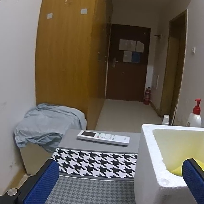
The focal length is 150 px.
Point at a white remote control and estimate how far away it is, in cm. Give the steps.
Pixel: (103, 137)
Edge pixels: (77, 134), (129, 142)
Size in the image = sqrt((129 - 77)**2 + (142 - 134)**2) = 53 px
True size ~ 19.6 cm
Distance = focal length * true size / size in the image = 150 * 19.6 / 53 = 55.5 cm
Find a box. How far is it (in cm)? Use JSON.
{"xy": [150, 190], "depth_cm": 18.5}
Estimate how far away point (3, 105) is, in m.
0.886
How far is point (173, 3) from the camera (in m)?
2.213
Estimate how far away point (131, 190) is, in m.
0.339
